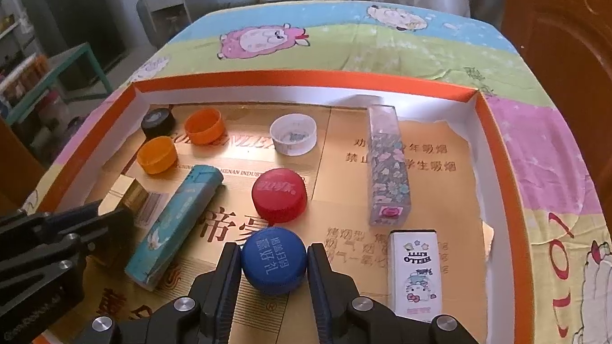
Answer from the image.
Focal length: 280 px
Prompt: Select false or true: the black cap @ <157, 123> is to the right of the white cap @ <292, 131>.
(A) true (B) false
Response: B

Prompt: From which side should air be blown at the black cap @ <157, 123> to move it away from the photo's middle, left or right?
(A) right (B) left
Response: A

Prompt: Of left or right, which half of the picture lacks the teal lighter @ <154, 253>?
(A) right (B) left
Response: A

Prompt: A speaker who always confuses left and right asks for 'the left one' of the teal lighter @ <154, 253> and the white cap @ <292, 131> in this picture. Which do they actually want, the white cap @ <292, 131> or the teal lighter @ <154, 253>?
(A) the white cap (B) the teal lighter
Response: A

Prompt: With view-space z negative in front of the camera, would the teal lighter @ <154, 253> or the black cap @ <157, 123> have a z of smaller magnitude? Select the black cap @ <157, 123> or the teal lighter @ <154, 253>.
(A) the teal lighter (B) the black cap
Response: A

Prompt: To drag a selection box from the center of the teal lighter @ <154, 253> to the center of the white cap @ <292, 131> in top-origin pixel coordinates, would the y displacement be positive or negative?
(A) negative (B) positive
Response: A

